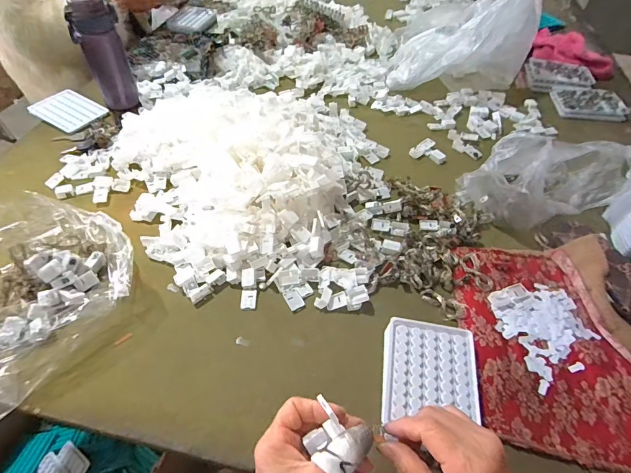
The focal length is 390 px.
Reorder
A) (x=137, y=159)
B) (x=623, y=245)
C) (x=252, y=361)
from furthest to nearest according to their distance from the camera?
(x=137, y=159)
(x=623, y=245)
(x=252, y=361)

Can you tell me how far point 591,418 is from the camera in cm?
41.5

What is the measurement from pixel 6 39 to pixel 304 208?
0.896 meters

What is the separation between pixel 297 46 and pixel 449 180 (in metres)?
0.537

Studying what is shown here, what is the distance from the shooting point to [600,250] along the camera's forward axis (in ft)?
1.701

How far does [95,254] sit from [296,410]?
37.5 cm

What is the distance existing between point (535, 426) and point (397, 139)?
51.9 centimetres

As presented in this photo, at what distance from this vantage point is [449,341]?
44.4cm

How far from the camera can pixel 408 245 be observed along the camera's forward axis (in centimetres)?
56.4

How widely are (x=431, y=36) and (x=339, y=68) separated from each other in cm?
21.8

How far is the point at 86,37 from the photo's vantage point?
2.285 ft

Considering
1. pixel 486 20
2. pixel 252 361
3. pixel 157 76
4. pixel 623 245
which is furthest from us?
pixel 157 76

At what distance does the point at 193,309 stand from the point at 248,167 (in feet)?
0.730

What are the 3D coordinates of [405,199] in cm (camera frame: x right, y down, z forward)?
(14.3, -5.9, 61.4)

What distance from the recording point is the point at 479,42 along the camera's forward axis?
2.510 feet

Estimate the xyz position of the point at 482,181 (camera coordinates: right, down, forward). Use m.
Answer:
(0.258, -0.085, 0.599)

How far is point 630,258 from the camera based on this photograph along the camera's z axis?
1.787 ft

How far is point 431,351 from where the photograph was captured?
1.430 feet

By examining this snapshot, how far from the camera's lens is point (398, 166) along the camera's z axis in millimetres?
723

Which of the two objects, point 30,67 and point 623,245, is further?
point 30,67

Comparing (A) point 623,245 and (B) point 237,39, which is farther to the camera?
(B) point 237,39

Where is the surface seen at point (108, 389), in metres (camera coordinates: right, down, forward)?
(-0.232, 0.172, 0.430)
